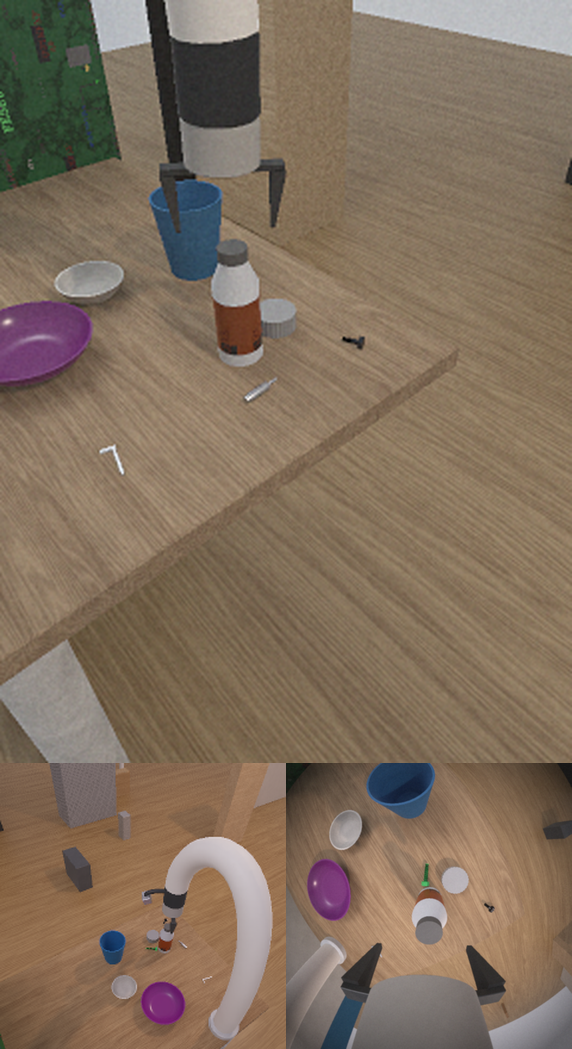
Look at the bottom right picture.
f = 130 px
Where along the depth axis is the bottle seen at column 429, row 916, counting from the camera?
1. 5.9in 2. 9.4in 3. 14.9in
1
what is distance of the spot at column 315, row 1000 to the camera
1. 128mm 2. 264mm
2
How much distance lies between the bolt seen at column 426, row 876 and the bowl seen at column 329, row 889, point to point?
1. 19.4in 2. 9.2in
2
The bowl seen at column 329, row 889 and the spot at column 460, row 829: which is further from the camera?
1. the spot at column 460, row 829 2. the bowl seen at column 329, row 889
2
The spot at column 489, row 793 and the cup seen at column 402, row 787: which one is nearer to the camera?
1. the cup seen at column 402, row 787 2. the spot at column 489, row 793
1
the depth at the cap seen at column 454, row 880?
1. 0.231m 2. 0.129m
1
